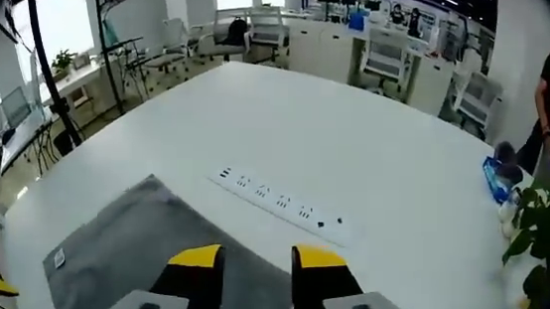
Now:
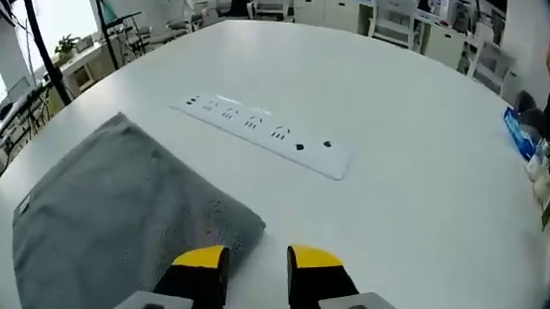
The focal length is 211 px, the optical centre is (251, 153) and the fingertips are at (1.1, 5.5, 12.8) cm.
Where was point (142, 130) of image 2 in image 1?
[181, 200]
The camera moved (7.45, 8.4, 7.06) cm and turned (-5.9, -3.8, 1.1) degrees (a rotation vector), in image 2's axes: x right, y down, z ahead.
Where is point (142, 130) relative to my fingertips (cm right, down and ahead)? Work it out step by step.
In image 1: (181, 200)
Lens distortion: too large to triangulate
Depth ~ 28.4 cm
Right of the camera ~ -16.3 cm
Down from the camera ~ -3.5 cm
Offset = (right, down, depth) - fingertips = (-16.3, -3.5, 28.4) - (1.1, 5.5, 12.8) = (-17.4, -9.0, 15.6) cm
Between the fingers? no
